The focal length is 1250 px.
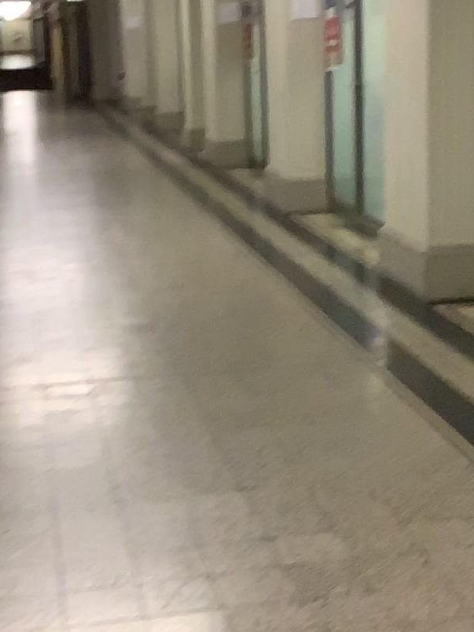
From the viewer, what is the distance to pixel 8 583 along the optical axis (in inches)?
135

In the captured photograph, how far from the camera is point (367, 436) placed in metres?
4.52

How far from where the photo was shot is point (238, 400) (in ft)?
16.0

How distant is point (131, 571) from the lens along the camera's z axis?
137 inches

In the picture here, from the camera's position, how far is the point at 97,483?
162 inches

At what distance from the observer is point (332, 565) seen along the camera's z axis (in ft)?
11.5
